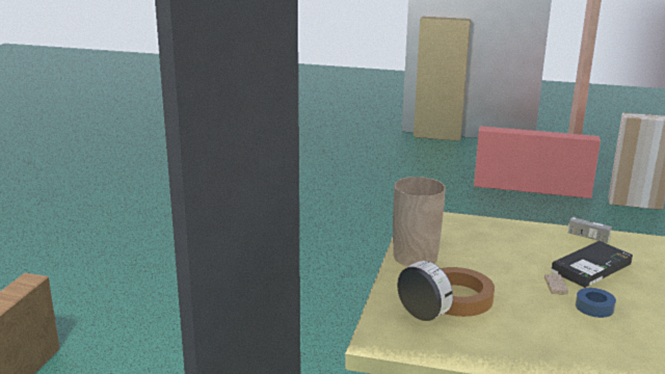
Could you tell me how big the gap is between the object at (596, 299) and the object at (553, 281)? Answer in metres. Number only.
0.020

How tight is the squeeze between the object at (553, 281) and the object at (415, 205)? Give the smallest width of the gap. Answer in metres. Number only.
0.178

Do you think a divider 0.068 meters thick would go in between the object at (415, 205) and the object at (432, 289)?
yes

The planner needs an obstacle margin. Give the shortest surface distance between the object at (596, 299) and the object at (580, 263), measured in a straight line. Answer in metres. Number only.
0.030

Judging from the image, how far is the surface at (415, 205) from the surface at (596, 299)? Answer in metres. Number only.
0.318

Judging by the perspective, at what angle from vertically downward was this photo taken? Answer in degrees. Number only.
68

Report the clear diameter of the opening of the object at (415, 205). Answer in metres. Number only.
0.082

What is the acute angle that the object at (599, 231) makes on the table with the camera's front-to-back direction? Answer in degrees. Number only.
57

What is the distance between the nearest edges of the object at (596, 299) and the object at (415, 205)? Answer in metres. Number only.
0.237

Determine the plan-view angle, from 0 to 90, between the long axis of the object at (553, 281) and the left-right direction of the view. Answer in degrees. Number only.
87

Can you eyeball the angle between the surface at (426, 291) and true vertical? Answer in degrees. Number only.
0

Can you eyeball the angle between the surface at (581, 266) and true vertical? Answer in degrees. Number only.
90

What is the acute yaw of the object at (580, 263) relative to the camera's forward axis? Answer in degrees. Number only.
52

